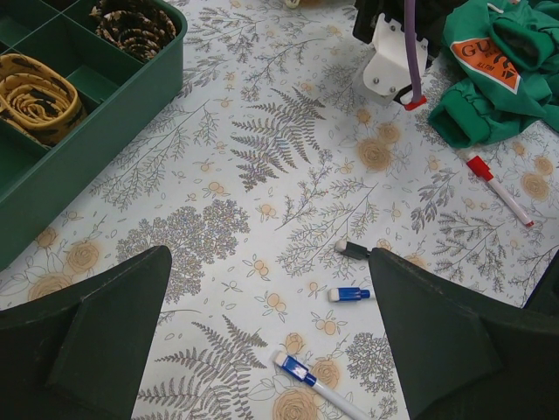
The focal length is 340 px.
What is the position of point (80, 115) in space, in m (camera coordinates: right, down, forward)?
(-0.176, -0.089, 0.310)

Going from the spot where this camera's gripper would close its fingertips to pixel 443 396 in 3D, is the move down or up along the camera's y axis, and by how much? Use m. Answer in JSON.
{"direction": "down", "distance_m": 0.029}

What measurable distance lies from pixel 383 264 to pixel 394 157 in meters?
0.315

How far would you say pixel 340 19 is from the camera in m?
0.491

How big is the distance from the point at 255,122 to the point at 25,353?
0.364m

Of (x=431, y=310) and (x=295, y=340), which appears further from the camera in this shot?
(x=295, y=340)

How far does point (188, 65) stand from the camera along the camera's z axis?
416mm

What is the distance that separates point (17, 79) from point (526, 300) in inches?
22.07

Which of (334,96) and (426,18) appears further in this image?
(334,96)

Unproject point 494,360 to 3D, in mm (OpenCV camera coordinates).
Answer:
(43, 29, 66)

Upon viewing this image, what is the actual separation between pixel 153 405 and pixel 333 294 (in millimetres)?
185

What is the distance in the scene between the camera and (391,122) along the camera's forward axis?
436mm

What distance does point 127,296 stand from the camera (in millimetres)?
107

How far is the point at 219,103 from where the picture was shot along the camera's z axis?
1.322ft

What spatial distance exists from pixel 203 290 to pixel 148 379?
3.40 inches

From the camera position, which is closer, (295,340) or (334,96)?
(295,340)

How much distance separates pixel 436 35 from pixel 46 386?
0.404 m

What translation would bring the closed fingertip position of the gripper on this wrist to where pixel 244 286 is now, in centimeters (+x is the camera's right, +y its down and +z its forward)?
(-2.5, 5.3, 18.1)

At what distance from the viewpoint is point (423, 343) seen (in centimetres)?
9.8

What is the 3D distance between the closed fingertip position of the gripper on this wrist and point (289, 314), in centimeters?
19.6

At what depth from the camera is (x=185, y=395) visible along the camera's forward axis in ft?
0.949

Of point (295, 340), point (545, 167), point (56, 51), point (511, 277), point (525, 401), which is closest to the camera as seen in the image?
point (525, 401)

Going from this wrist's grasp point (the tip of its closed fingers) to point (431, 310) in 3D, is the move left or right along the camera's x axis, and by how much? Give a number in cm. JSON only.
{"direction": "right", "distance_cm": 4.5}

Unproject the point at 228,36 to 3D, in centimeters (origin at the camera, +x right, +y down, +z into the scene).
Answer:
(-5.8, -23.0, 44.4)

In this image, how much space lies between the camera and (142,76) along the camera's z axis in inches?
12.24

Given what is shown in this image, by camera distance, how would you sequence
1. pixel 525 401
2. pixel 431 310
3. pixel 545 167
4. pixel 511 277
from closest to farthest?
pixel 525 401, pixel 431 310, pixel 511 277, pixel 545 167

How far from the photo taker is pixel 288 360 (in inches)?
11.87
